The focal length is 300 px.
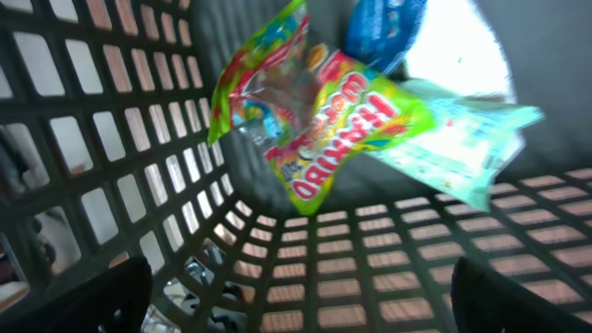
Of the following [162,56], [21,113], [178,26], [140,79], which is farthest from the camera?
[178,26]

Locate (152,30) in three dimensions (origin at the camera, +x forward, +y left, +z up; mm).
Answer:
(208, 101, 95)

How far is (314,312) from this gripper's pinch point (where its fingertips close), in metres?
0.114

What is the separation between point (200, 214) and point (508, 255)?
0.709ft

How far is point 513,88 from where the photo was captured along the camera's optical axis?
259 millimetres

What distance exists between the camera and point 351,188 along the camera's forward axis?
0.962 ft

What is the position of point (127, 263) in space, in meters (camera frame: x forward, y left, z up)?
(0.080, 0.046, -0.026)

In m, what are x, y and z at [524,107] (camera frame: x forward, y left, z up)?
(0.207, -0.159, 0.042)

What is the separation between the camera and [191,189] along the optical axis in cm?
22.8

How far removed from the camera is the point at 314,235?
0.883 feet

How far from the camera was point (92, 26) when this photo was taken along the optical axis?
0.533 feet

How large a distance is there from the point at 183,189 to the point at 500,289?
19.7 centimetres

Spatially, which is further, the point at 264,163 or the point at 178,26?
the point at 264,163

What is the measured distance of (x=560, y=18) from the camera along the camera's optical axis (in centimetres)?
24.3

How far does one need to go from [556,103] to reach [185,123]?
31.4 cm

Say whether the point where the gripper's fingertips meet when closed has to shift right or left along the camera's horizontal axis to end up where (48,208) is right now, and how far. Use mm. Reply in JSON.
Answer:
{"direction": "left", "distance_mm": 110}

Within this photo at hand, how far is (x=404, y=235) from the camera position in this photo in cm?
23.7

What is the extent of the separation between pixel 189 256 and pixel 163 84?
124 millimetres

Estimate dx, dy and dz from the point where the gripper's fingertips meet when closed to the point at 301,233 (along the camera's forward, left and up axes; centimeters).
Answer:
(18.3, -0.4, -2.8)

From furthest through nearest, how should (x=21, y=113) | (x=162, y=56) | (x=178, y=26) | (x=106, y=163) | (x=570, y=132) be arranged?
(x=570, y=132) > (x=178, y=26) > (x=162, y=56) > (x=106, y=163) > (x=21, y=113)

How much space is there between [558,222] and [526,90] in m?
0.119

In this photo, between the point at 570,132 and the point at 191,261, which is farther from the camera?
the point at 570,132

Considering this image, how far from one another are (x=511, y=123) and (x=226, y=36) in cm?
23.5

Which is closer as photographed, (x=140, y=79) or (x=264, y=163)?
(x=140, y=79)

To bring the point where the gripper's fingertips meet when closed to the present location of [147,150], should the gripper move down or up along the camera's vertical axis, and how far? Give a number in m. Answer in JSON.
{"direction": "up", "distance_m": 0.044}

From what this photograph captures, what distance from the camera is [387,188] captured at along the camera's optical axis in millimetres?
289

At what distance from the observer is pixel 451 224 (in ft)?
0.768
